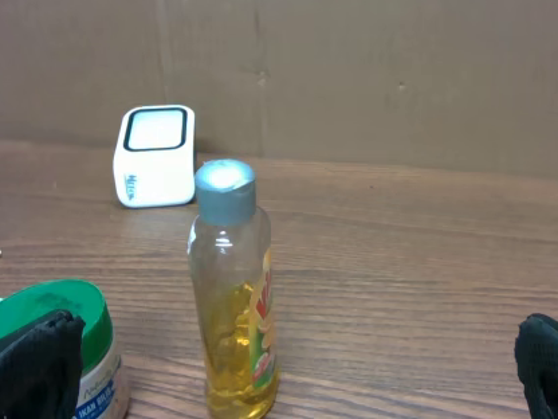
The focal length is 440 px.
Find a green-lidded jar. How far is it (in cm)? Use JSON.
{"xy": [74, 296], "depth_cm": 25.4}
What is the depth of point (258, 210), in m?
0.24
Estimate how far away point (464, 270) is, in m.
0.41
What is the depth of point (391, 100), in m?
0.59
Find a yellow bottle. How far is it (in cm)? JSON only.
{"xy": [231, 235], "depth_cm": 22.5}
